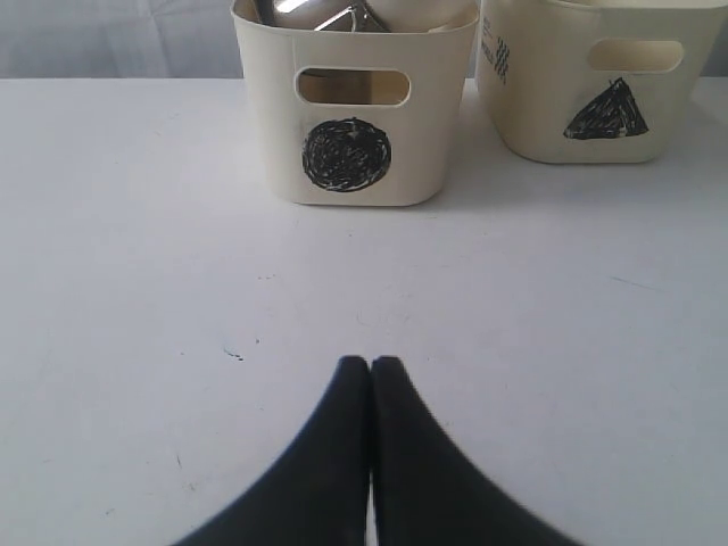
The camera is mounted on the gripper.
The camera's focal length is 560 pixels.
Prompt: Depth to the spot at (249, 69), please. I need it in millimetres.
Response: 382mm

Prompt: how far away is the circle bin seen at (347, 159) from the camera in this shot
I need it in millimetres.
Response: 416mm

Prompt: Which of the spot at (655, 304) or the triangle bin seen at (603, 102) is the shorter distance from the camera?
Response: The spot at (655, 304)

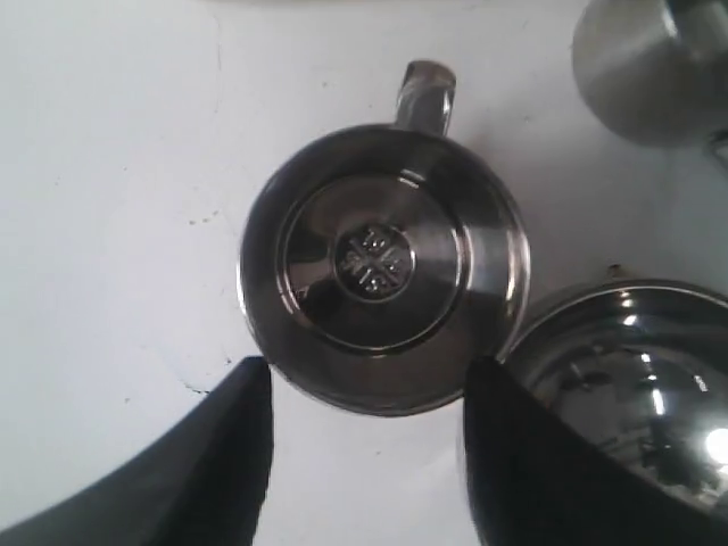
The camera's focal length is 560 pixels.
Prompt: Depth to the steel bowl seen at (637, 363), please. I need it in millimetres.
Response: 199mm

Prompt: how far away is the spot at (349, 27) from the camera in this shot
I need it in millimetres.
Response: 239mm

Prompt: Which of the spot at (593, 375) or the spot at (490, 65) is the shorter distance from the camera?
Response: The spot at (593, 375)

